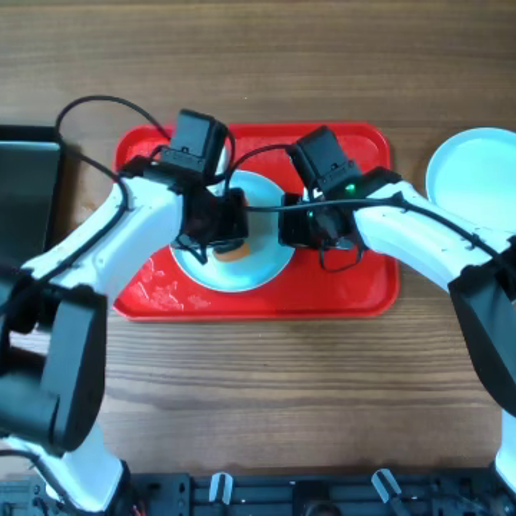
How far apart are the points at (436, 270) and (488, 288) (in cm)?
8.4
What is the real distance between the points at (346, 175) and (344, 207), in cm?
7.8
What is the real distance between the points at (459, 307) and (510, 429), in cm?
17.9
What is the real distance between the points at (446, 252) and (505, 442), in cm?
23.1
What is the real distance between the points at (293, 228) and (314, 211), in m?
0.05
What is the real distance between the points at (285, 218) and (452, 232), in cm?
31.6
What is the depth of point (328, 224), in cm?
69.6
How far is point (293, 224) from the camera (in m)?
0.84
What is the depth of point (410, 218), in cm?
59.4
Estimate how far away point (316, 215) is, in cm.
79.2
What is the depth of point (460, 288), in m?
0.49
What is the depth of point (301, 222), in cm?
83.5
